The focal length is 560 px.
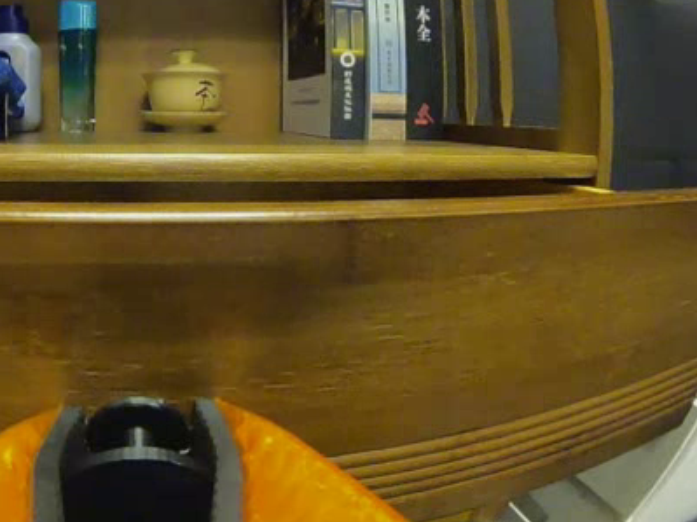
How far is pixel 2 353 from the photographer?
12.8 centimetres

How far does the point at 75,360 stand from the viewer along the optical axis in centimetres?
13.6

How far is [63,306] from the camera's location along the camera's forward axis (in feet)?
0.427

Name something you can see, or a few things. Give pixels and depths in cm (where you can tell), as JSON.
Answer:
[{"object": "blue-capped bottle", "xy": [23, 60]}, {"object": "small lidded cup", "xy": [184, 91], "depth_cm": 50.8}]

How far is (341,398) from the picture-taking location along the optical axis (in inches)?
6.66

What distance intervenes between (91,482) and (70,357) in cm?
4.6

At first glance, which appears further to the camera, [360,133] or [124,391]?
[360,133]

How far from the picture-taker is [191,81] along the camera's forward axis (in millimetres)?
509

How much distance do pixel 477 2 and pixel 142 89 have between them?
378 millimetres

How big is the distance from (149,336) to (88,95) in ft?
1.508

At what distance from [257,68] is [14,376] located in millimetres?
549

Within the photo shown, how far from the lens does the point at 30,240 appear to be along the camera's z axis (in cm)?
12.2

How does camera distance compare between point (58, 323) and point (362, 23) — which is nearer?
point (58, 323)

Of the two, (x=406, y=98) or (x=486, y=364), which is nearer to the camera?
(x=486, y=364)

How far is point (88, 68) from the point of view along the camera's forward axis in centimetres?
48.5

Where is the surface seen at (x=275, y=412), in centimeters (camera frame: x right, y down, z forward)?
(-1.9, 5.2, 16.3)

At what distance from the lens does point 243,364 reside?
0.153 m

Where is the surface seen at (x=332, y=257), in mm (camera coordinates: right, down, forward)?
(-4, -1, 153)
